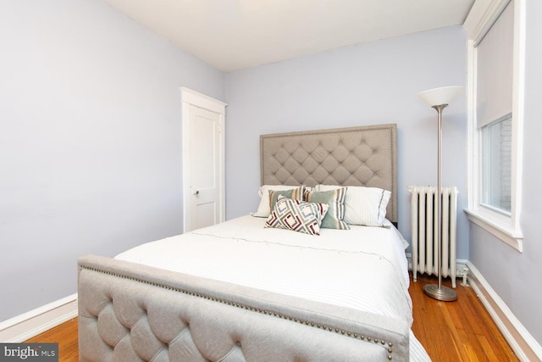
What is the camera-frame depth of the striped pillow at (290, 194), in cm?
252.1
